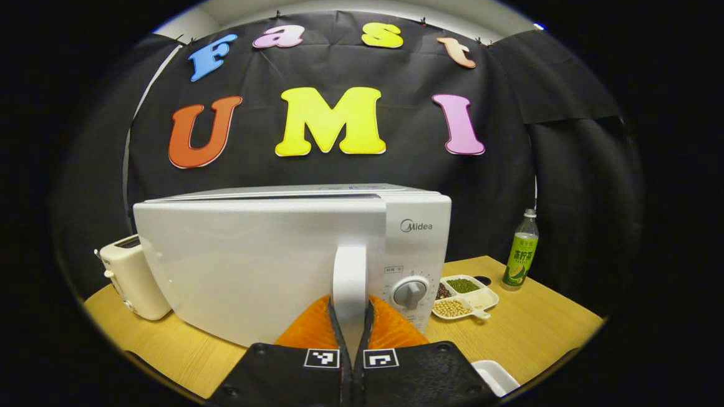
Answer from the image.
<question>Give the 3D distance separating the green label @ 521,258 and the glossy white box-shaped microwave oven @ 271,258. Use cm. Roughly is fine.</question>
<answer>45 cm.</answer>
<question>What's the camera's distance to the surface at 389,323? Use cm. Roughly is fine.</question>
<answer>10 cm.</answer>
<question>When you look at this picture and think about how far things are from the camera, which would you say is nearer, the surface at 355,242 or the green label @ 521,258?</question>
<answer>The surface at 355,242.</answer>
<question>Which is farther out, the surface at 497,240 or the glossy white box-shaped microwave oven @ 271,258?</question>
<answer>The surface at 497,240.</answer>
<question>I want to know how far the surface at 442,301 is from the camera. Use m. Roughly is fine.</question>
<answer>0.31 m.</answer>
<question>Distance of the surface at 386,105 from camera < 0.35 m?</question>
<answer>No.</answer>
